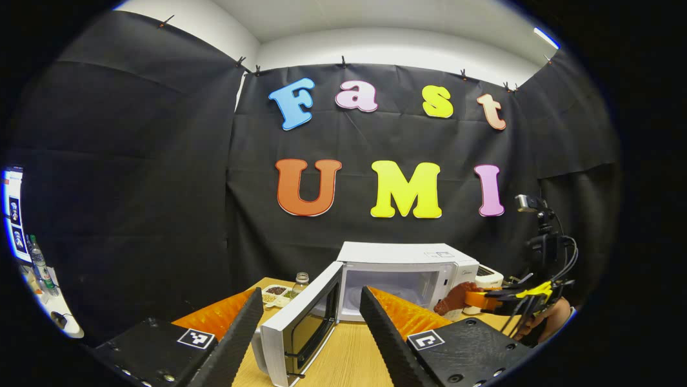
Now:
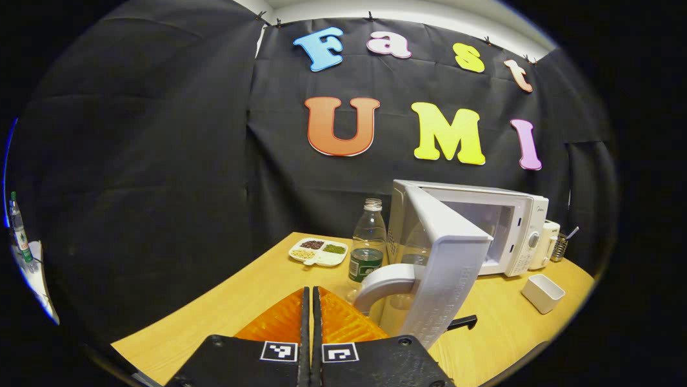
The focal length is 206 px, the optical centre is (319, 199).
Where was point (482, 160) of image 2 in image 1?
[438, 213]
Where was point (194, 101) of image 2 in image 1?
[179, 163]
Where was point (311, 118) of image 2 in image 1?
[280, 180]
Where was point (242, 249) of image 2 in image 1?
[222, 288]
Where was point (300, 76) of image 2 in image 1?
[273, 135]
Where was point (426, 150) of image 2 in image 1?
[382, 208]
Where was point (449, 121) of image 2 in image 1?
[408, 178]
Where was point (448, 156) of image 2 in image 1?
[403, 213]
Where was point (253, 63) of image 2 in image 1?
[233, 118]
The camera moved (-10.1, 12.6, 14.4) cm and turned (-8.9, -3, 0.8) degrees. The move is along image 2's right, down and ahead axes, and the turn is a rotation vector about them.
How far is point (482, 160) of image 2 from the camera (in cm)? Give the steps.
In image 1: (438, 213)
Lens distortion: too large to triangulate
Depth by eye: about 68.1 cm
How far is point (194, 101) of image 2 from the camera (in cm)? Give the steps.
In image 1: (179, 163)
Lens distortion: too large to triangulate
Depth by eye: about 56.3 cm
